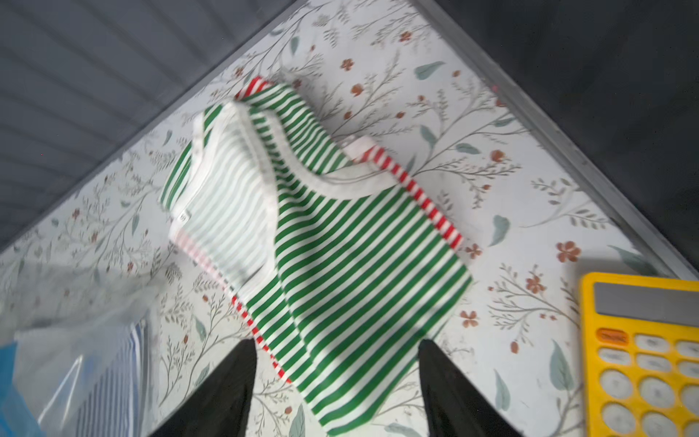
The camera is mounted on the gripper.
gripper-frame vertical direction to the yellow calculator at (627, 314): Down.
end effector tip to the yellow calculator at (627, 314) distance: 22 centimeters.
